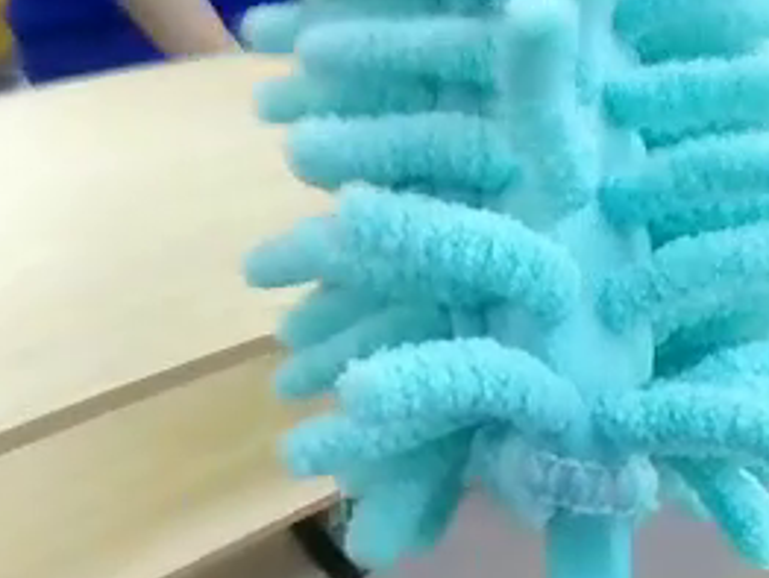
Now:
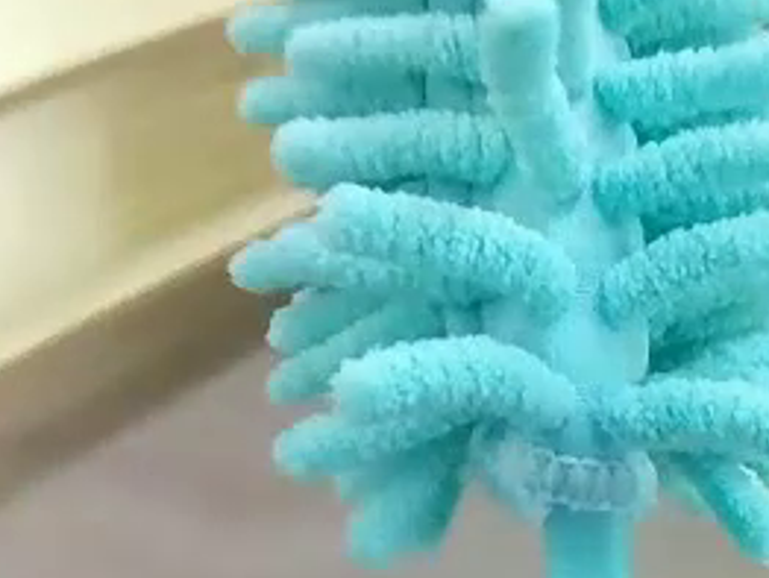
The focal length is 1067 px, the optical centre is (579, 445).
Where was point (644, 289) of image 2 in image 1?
moved
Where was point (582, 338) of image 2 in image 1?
moved
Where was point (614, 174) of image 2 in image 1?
moved
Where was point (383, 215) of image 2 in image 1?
moved
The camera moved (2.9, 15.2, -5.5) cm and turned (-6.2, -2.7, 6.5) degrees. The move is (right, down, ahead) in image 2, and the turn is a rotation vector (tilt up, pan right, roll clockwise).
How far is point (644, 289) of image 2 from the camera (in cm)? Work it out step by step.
In image 1: it moved, so can't triangulate
Estimated depth ≈ 11.2 cm
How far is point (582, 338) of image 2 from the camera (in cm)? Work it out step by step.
In image 1: it moved, so can't triangulate
Estimated depth ≈ 11.3 cm
